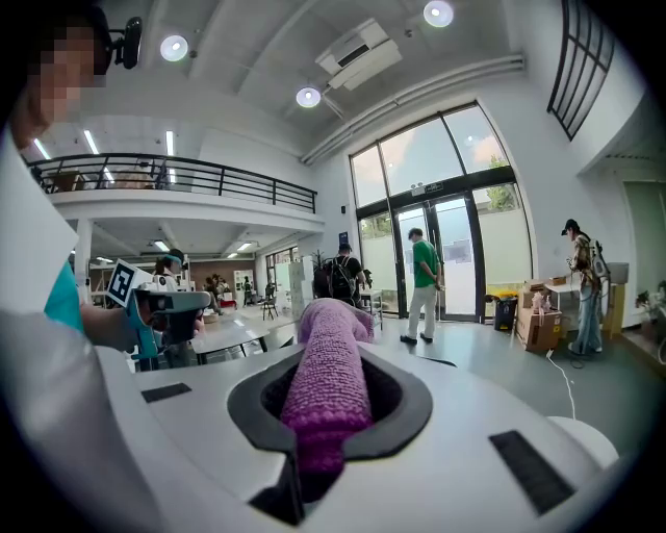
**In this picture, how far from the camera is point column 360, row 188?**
Approx. 3.86m.

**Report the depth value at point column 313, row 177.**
Approx. 4.53m.

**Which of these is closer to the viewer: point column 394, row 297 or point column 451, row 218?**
Point column 451, row 218.

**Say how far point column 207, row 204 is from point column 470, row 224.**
Approx. 4.75m.

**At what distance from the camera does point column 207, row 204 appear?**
Approx. 2.28m.

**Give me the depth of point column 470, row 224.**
Approx. 2.24m.

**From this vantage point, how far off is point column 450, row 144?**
Approx. 2.26m.

